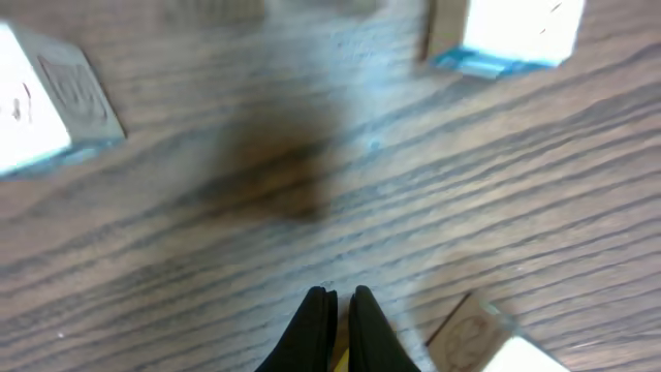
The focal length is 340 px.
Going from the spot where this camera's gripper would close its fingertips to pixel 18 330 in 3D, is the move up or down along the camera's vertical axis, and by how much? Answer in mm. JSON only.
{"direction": "down", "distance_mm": 18}

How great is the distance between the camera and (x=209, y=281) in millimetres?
124

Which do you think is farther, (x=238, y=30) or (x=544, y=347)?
(x=544, y=347)

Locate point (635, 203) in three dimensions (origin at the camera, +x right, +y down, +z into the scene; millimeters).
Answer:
(121, 6, 132)

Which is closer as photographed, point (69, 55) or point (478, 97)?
point (69, 55)

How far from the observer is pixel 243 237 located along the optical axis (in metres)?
0.122

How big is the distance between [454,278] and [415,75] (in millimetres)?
78

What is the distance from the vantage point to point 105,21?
106 millimetres

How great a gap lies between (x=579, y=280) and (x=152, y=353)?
0.172 m

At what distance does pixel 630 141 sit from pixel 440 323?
0.335 feet

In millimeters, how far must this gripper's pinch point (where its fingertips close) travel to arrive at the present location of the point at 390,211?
45

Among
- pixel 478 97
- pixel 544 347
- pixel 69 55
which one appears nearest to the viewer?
pixel 69 55

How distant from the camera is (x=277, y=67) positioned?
11.3cm

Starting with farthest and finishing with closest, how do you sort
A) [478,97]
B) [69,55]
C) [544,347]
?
[544,347] > [478,97] > [69,55]

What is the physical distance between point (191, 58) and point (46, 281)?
95 millimetres

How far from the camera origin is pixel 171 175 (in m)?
0.116

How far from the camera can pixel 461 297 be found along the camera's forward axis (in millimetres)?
133

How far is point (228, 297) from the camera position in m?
0.125

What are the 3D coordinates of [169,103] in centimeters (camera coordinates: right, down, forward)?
(-5.4, -2.8, 11.2)

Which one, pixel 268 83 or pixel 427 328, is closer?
pixel 268 83

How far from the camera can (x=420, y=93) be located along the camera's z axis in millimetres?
118

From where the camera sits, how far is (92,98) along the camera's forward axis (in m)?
0.103

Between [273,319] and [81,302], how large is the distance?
0.230 ft

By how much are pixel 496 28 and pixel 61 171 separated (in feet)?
0.466

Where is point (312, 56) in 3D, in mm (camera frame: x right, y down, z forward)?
(-7, -44, 113)

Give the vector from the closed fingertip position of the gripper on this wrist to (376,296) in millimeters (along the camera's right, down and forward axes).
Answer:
(18, 9, 35)

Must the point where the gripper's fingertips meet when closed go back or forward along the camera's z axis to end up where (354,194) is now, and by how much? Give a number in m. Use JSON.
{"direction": "forward", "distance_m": 0.027}
